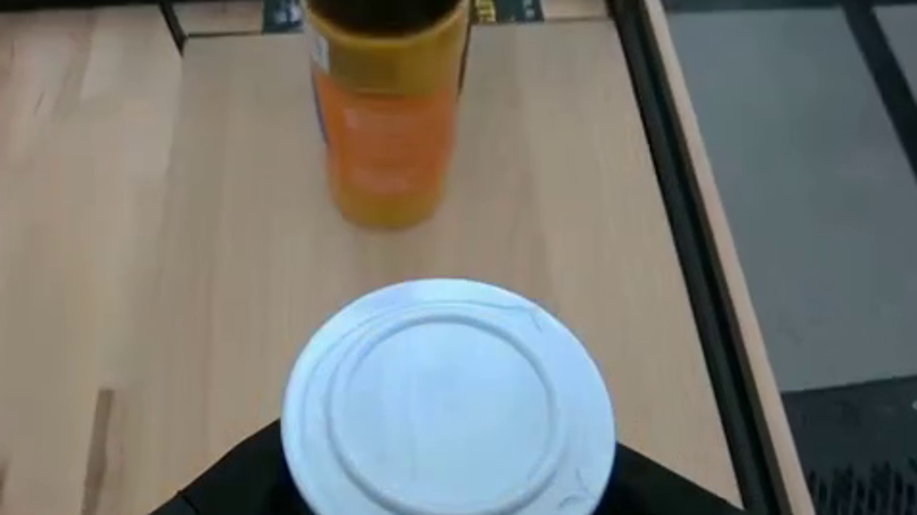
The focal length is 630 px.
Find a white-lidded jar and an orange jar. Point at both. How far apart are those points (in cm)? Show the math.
White-lidded jar: pixel (452, 435), depth ≈ 8.1 cm
Orange jar: pixel (387, 35), depth ≈ 16.4 cm
Offset in the image plane ≈ 9.3 cm
Depth offset = 16.4 − 8.1 = 8.3 cm
Total distance = √(offset in the image plane² + depth offset²) = √(9.3² + 8.3²) = 12.5 cm
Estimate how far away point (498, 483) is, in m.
0.08
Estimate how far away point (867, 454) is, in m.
0.49
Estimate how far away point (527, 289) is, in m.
0.23
